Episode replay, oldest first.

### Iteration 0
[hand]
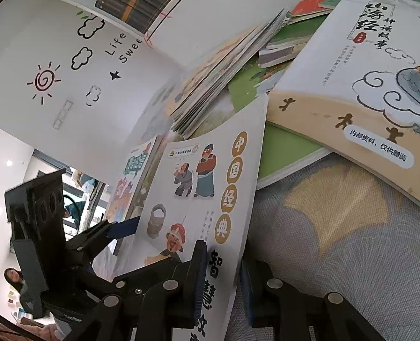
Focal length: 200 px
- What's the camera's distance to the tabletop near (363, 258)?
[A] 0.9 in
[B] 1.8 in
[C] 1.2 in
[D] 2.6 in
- [D] 2.6 in
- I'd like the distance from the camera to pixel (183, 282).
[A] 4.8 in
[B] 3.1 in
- [B] 3.1 in

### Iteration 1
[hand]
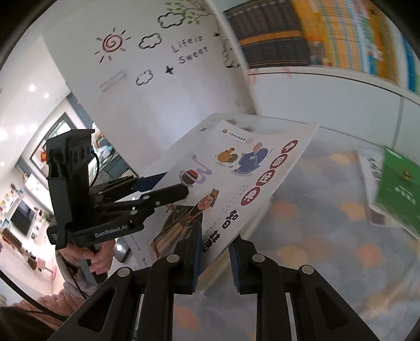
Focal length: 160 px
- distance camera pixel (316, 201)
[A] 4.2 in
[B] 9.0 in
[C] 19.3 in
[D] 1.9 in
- [B] 9.0 in
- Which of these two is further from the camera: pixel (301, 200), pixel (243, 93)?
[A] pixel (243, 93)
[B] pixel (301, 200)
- [A] pixel (243, 93)
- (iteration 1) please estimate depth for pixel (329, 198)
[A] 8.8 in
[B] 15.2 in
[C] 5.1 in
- [A] 8.8 in
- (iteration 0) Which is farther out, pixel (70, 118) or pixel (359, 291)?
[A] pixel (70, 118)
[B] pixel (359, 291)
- [A] pixel (70, 118)
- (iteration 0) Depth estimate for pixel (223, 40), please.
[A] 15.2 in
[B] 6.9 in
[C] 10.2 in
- [A] 15.2 in
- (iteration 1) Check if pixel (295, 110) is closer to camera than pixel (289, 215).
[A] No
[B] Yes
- [A] No
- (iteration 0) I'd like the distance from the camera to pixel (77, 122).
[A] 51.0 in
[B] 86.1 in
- [A] 51.0 in
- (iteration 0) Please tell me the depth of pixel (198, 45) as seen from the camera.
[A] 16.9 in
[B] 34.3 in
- [A] 16.9 in
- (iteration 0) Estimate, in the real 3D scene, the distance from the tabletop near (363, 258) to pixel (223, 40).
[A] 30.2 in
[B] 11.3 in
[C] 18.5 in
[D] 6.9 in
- [C] 18.5 in
